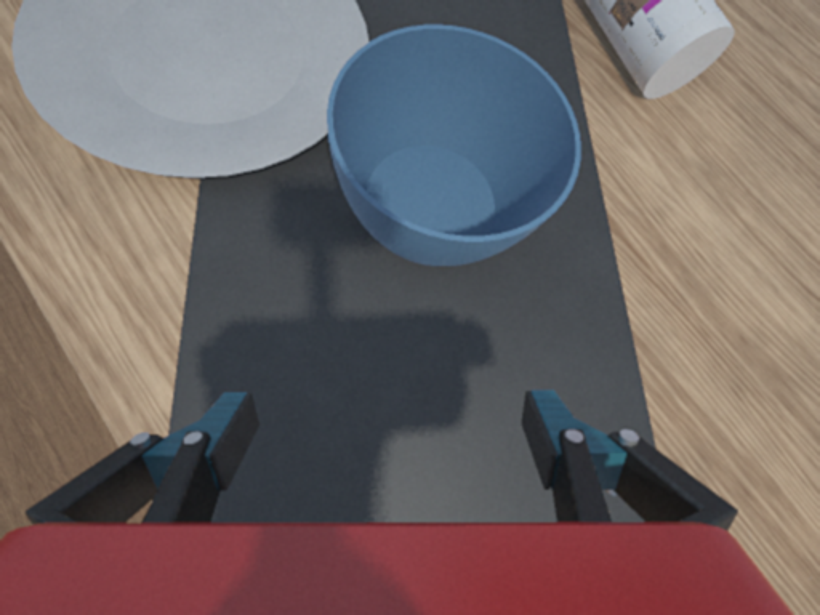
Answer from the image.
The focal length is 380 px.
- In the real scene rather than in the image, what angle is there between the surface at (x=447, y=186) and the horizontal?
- 0°
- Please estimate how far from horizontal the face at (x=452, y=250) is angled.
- 85°
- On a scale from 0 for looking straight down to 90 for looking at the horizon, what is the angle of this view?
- 18°
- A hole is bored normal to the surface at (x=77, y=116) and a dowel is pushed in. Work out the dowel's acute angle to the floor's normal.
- 9°
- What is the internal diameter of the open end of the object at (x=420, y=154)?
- 5.3 inches
